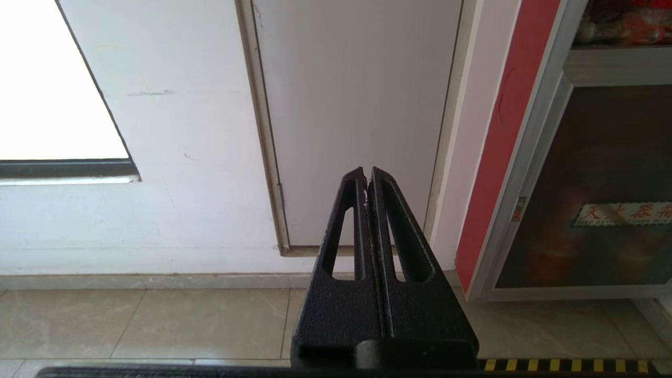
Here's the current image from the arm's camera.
depth from camera for point (52, 196)
A rough figure will do.
roughly 1215 mm
What is the true 3D distance from point (174, 115) to point (52, 196)? A rough figure will do.
roughly 634 mm
Does point (395, 84) appear closer to the camera than point (228, 334) in this picture?
yes
So how far away from us is point (491, 337) in this picture? A rough figure will do.
roughly 1233 mm
Okay, point (443, 217) versus point (174, 115): which one's closer to the camera?
point (174, 115)
camera to point (315, 48) distance pls
A rough figure will do.
roughly 897 mm
